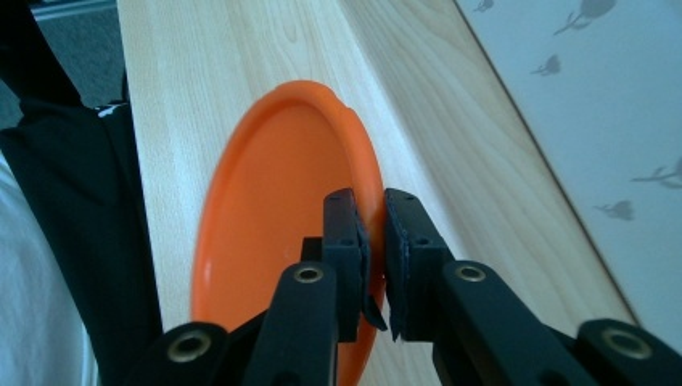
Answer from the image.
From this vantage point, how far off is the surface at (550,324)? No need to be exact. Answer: About 21 centimeters.
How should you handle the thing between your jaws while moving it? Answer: Keep a steady grip on its rim and move slowly so it doesn't twist or slip.
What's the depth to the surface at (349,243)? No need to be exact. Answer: Roughly 8 centimeters from the viewpoint.
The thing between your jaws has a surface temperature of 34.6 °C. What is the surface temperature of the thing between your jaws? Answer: 34.6 °C
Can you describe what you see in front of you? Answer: My black gripper jaws are closed around the rim of a round orange disc, above a light wood-grain surface. To the right is a pale area with a grey leaf or flower pattern. Dark and pale fabric is visible on the left.
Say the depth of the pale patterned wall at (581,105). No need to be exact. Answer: It's roughly 20 centimeters from the lens.
